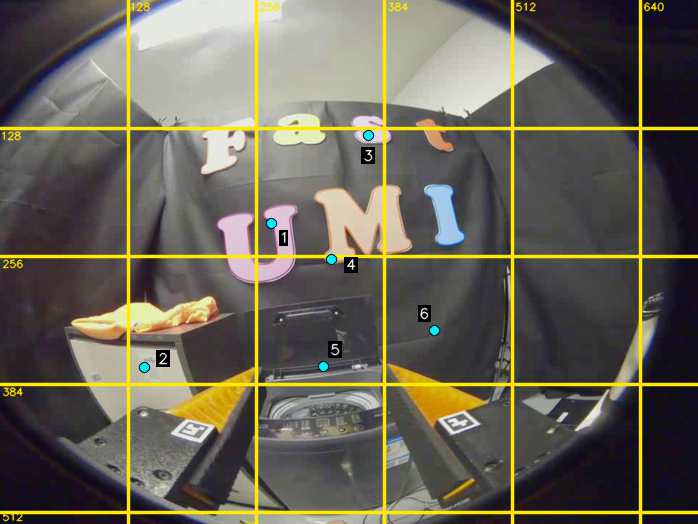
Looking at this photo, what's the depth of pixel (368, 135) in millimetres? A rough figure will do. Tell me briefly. Roughly 948mm.
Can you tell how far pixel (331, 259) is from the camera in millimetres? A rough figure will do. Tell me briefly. 852mm.
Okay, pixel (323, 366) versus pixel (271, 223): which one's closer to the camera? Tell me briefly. Pixel (323, 366) is nearer the lens.
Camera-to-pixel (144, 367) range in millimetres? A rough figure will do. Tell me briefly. About 279mm.
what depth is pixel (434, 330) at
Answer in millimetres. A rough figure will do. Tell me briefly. Roughly 895mm from the viewpoint.
